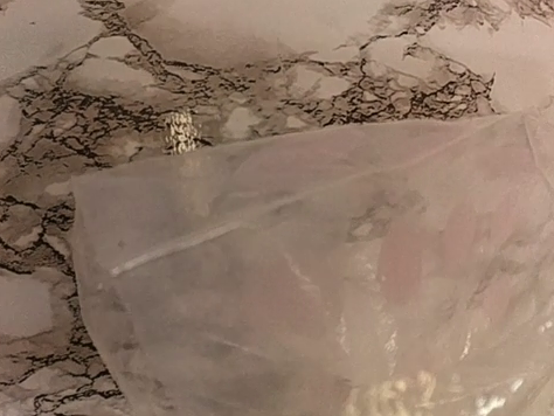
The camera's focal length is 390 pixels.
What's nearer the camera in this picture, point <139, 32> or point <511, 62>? point <139, 32>
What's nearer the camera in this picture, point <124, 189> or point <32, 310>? point <32, 310>
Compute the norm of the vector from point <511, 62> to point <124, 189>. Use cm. 24.3 centimeters
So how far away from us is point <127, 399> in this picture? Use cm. 12.9 centimeters
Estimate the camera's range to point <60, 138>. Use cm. 13.1 centimeters
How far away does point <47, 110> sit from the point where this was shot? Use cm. 13.0 centimeters
